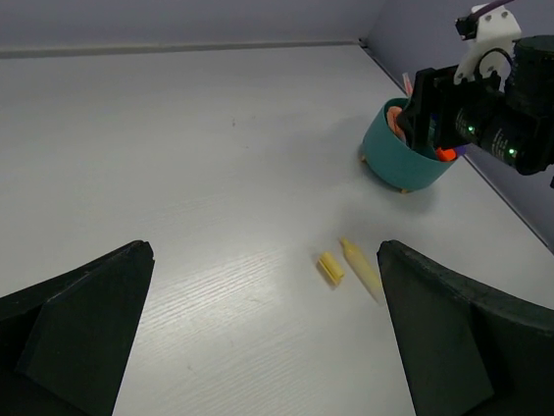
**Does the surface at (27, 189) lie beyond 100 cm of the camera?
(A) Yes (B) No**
(B)

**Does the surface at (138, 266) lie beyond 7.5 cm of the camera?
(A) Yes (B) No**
(A)

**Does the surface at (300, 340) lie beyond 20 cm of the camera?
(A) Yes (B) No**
(A)

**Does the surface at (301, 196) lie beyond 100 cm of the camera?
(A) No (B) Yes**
(A)

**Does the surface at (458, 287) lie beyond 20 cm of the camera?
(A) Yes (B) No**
(B)

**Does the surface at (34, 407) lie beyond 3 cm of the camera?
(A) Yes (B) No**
(A)

